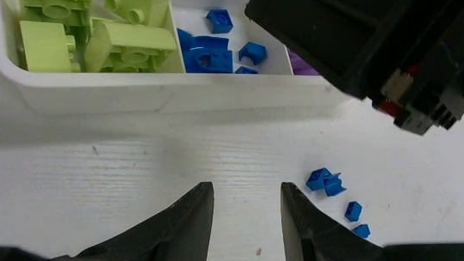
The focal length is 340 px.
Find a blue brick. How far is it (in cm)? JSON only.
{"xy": [219, 16], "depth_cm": 26.1}
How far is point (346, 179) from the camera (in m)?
0.312
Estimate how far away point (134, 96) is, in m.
0.178
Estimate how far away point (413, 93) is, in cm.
10.4
